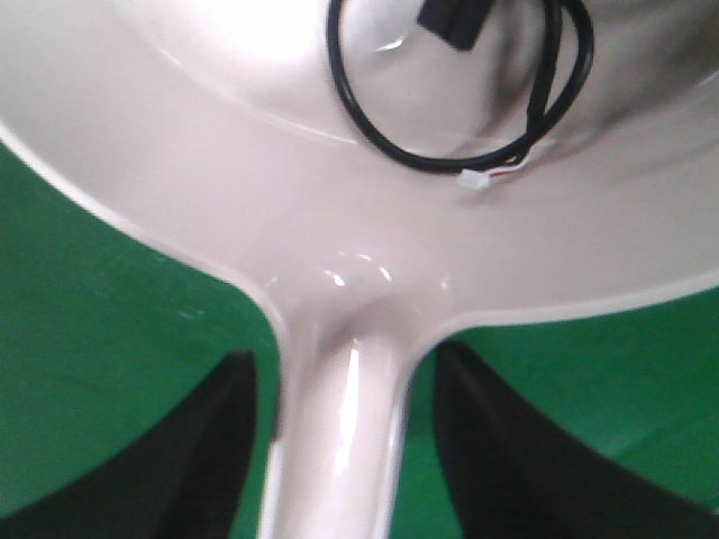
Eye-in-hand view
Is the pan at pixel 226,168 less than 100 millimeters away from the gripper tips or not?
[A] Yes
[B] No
[A] Yes
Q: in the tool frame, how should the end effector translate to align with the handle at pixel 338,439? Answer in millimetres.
1 millimeter to the left / 10 millimeters down
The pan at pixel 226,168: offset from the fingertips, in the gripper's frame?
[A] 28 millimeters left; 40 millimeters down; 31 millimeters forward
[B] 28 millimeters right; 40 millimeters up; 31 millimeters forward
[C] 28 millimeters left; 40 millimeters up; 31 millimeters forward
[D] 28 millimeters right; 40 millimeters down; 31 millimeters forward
[C] 28 millimeters left; 40 millimeters up; 31 millimeters forward
